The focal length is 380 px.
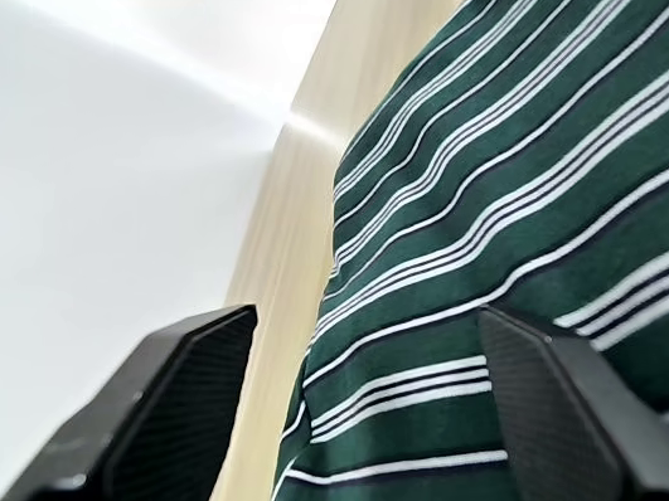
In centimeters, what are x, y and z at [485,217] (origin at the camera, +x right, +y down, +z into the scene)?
(5.5, -1.2, 13.5)

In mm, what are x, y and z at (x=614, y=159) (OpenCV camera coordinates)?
(78, -25, 103)

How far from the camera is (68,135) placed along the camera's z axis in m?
0.637

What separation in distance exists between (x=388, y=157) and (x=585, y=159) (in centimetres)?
12.9

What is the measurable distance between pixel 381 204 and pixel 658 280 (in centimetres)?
14.7

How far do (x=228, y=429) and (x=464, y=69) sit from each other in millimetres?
190

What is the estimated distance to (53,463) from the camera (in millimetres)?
52

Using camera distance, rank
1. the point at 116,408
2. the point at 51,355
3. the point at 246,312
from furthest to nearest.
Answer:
the point at 51,355 > the point at 246,312 > the point at 116,408

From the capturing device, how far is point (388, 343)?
0.497 ft

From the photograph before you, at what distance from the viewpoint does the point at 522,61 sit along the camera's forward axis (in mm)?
154

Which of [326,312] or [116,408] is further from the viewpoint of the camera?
[326,312]

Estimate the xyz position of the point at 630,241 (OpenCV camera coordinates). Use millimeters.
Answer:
(74, -2, 90)

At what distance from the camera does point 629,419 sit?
2.01 inches

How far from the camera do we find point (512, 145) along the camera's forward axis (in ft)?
0.461

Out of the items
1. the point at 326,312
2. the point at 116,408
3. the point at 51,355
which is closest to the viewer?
the point at 116,408

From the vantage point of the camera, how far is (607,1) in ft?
0.403

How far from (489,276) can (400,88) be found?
0.547 ft

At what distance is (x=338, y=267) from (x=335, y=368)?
78 mm

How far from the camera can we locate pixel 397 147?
223 millimetres

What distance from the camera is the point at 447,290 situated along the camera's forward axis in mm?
140

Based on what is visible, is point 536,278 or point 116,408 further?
point 536,278

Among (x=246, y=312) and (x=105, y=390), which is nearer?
(x=105, y=390)

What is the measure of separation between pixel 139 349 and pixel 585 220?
0.374ft
